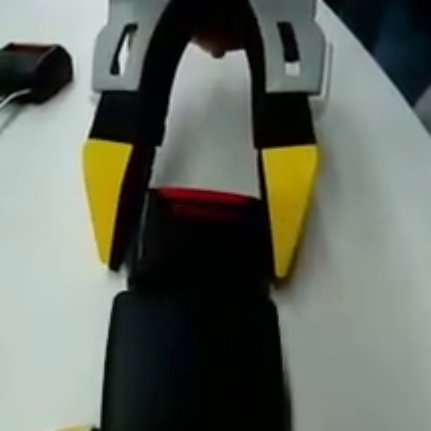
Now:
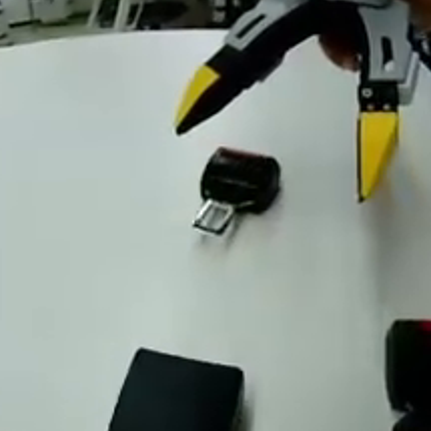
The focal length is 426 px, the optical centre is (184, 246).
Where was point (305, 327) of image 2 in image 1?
[50, 212]
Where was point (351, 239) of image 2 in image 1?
hidden
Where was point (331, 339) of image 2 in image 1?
[77, 224]
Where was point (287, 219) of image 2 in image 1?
[70, 108]
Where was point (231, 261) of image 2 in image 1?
out of view
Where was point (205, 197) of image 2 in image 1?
out of view
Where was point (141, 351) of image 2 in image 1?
out of view
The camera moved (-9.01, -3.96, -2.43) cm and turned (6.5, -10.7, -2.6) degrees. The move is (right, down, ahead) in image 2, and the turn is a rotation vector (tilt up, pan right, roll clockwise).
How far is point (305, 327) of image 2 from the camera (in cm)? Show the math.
In image 1: (50, 212)
Lens distortion: too large to triangulate
Depth: about 22.0 cm
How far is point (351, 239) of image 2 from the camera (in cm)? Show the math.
In image 1: hidden, so can't triangulate
Depth: about 26.8 cm
